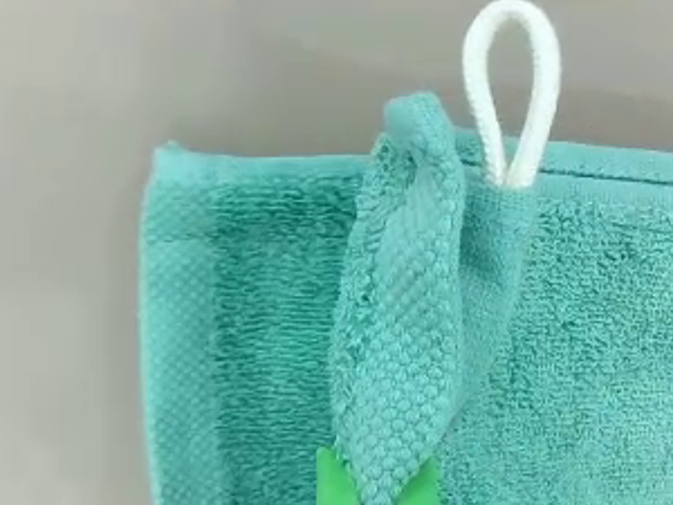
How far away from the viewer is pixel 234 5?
197mm

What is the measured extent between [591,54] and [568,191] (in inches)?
2.01

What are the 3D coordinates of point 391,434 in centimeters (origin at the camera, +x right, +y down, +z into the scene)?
(0.9, 2.9, 12.9)

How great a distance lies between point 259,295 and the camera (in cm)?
18.7

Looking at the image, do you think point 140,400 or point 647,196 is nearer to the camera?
point 647,196

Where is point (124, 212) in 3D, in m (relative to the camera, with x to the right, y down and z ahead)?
(-0.054, -0.011, 0.203)

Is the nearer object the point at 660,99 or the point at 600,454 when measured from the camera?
the point at 600,454

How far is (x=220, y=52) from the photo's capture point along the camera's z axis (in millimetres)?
199

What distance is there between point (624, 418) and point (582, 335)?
0.025m

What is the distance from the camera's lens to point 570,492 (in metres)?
0.185

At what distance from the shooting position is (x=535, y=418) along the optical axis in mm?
182

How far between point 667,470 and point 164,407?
0.124m

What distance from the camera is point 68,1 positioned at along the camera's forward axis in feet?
0.638

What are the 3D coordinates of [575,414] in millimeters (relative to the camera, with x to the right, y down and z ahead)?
(56, 38, 182)

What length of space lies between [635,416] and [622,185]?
0.055m

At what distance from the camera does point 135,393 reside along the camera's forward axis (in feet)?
0.691

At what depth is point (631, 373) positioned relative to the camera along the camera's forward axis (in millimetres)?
181

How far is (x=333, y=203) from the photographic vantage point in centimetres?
19.1

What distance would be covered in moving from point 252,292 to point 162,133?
4.8cm

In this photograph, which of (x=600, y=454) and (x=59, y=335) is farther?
(x=59, y=335)

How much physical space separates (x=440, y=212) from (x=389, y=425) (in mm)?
35
